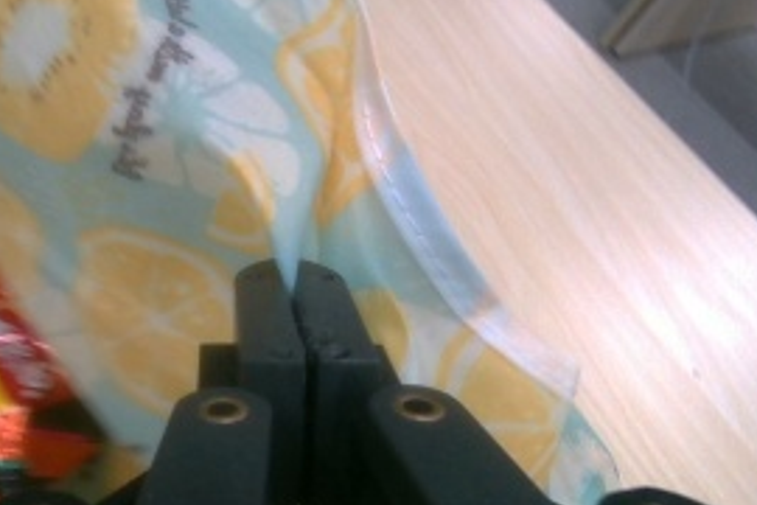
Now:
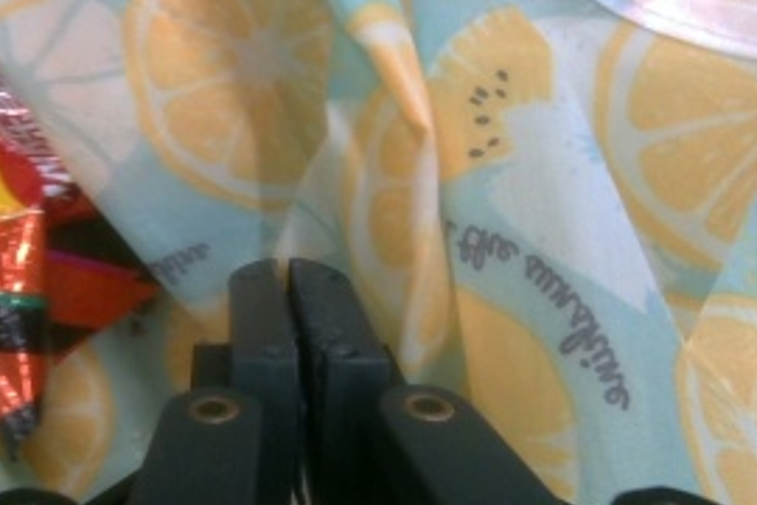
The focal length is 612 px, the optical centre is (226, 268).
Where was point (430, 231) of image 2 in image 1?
hidden
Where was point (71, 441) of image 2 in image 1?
out of view
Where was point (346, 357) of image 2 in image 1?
on the gripper
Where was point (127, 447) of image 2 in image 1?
out of view
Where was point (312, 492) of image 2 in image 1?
on the gripper
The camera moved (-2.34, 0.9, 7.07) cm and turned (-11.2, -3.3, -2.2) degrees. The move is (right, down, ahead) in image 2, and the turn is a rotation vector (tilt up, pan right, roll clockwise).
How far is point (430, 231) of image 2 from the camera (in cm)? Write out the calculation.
In image 1: hidden, so can't triangulate
Estimated depth ≈ 10.8 cm
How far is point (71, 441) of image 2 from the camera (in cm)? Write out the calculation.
In image 1: out of view, so can't triangulate
Estimated depth ≈ 12.8 cm
